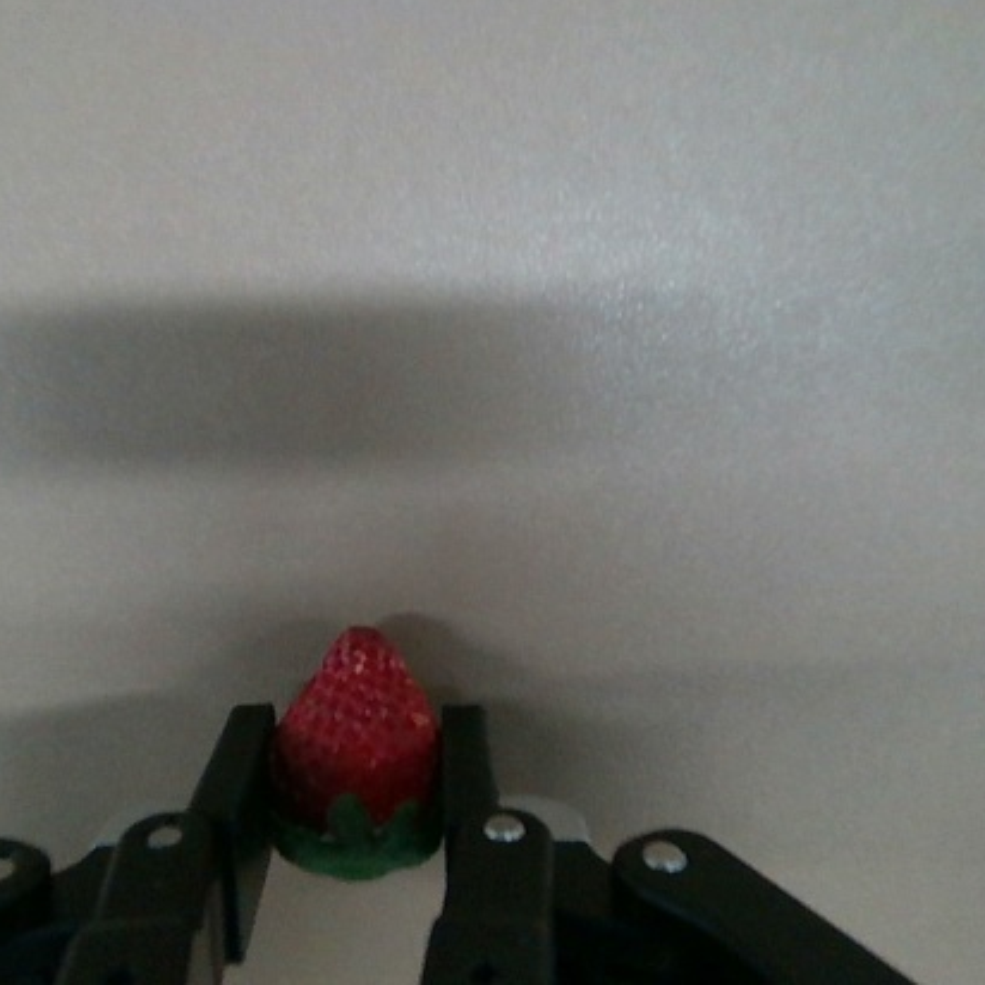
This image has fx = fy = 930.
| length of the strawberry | 4 centimetres |
